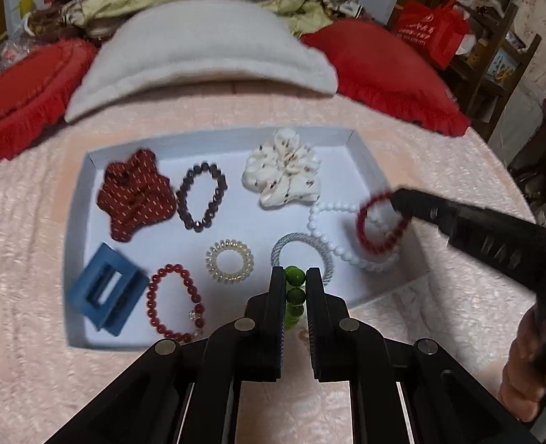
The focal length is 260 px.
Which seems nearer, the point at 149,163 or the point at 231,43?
the point at 149,163

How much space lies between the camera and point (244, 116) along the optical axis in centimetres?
33.1

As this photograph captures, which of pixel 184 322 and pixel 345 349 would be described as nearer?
pixel 345 349

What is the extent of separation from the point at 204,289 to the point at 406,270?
208mm

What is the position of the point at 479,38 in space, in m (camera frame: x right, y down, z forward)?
(0.882, -0.804, 0.621)

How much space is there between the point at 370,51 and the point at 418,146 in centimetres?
21.8

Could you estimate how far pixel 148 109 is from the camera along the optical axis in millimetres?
313

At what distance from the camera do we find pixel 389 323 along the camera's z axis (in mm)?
219

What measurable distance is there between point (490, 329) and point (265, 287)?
0.975 feet

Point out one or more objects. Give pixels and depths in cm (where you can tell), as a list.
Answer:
- green bead bracelet (295, 297)
- shallow white tray (222, 139): 27.6 cm
- white pillow (201, 51): 28.7 cm
- white bead bracelet (339, 230)
- red scrunchie (135, 193): 22.0 cm

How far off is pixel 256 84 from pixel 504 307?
0.52m

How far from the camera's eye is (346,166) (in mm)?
315

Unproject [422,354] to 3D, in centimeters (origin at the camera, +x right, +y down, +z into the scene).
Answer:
(4.4, 4.0, 6.0)

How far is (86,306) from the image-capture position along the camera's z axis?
160mm

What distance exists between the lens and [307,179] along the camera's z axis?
0.804ft

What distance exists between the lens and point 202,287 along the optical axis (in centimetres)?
21.1

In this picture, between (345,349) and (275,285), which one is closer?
(345,349)

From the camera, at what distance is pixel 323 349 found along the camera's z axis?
0.237 ft
